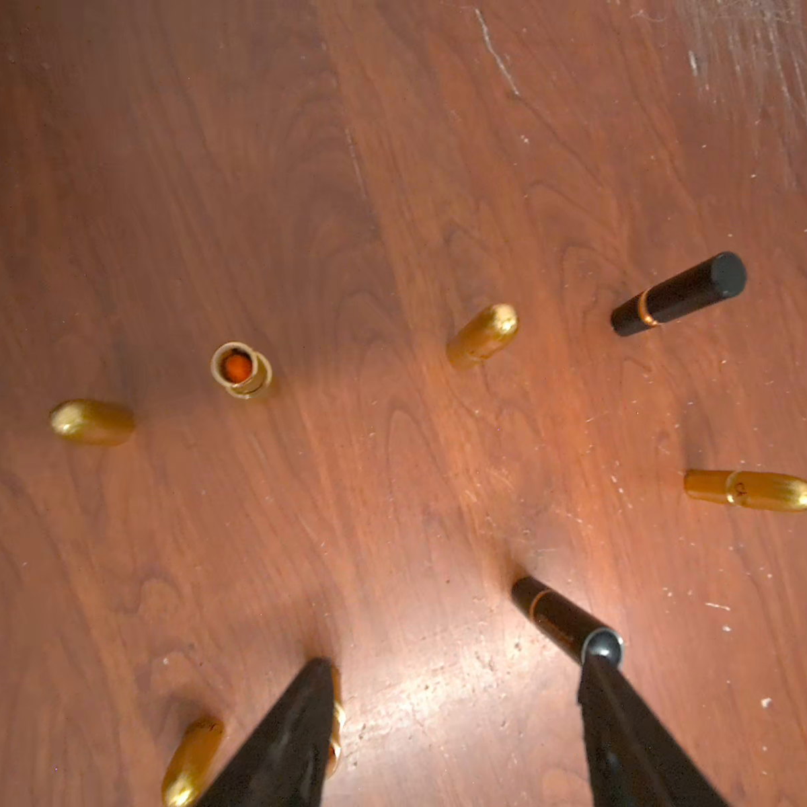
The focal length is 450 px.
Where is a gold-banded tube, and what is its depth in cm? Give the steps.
Location: (88, 421)
Edges: (50, 419), (134, 425)
Apparent size = sqrt((134 - 50)^2 + (425 - 419)^2) = 84 px
Actual size: about 3.4 cm
Depth = focal length * actual size / apparent size = 450 * 3.4 / 84 = 18.2 cm
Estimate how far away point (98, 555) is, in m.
0.21
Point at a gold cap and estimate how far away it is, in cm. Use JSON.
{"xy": [747, 489], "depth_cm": 24.9}
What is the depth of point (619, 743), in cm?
7.2
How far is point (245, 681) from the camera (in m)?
0.22
